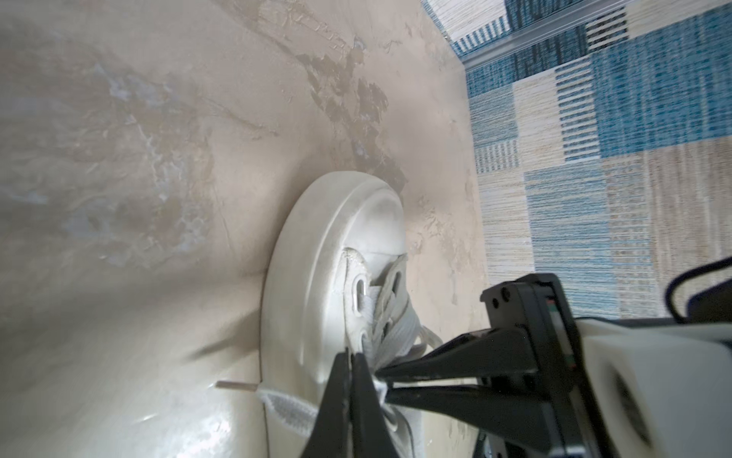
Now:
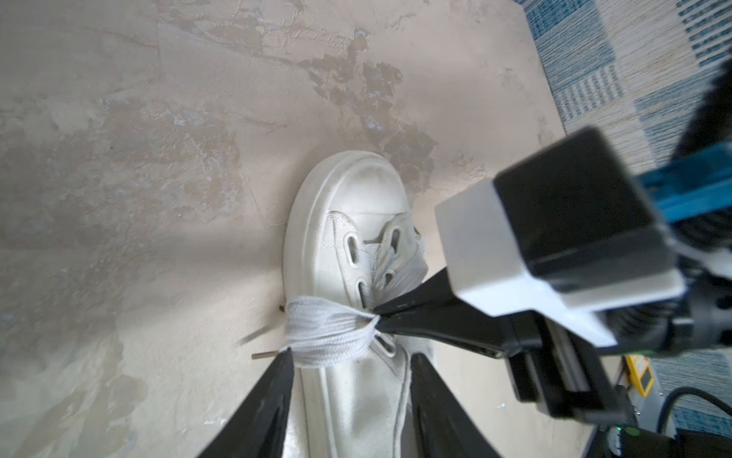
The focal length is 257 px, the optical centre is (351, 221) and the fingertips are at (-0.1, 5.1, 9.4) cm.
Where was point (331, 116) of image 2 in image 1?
[326, 132]
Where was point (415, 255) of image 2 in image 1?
[408, 301]
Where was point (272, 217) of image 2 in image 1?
[248, 260]
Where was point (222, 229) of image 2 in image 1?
[177, 281]
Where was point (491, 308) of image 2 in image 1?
out of view
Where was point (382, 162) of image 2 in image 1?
[395, 196]
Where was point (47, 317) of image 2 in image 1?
out of view
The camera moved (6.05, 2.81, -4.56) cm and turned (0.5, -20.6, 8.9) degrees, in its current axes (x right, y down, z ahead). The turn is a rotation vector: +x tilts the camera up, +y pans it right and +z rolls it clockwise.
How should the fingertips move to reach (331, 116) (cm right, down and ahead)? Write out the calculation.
Same point in image 1: (326, 132)
Lens distortion: small
Corrected for the turn = (326, 132) rotated by (-0.5, 20.6, -8.9) degrees = (406, 130)
Shift in x = 406 − 331 = 75 px
Pixels from centre = 406 − 351 = 55 px
Depth = (focal length × move right − pixels from centre × move ahead) / shift = (257 × 6.05 − 55 × (-4.56)) / 75 = (1554.85 − (-250.8)) / 75 = 1805.65 / 75 = 24.1 cm
Right of the camera ≈ -1.8 cm
Down from the camera ≈ -9.2 cm
From the fingertips = (right, down, depth) − fingertips = (-1.8, -9.2, 24.1) − (-0.1, 5.1, 9.4) = (-1.7, -14.3, 14.7) cm
If I closed now, would that point be between the fingertips? no
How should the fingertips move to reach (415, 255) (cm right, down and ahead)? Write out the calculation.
Same point in image 1: (408, 301)
Lens distortion: small
Corrected for the turn = (408, 301) rotated by (-0.5, 20.6, -8.9) degrees = (534, 298)
Shift in x = 534 − 415 = 119 px
Pixels from centre = 534 − 351 = 183 px
Depth = (focal length × move right − pixels from centre × move ahead) / shift = (257 × 6.05 − 183 × (-4.56)) / 119 = (1554.85 − (-834.48)) / 119 = 2389.33 / 119 = 20.1 cm
Right of the camera = (x − centre x) × depth / focal length = (415 − 351) × 20.1 / 257 = 5.0 cm
Down from the camera = (y − centre y) × depth / focal length = (255 − 221) × 20.1 / 257 = 2.7 cm
From the fingertips = (right, down, depth) − fingertips = (5.0, 2.7, 20.1) − (-0.1, 5.1, 9.4) = (5.1, -2.4, 10.7) cm
If I closed now, would that point be between the fingertips? no
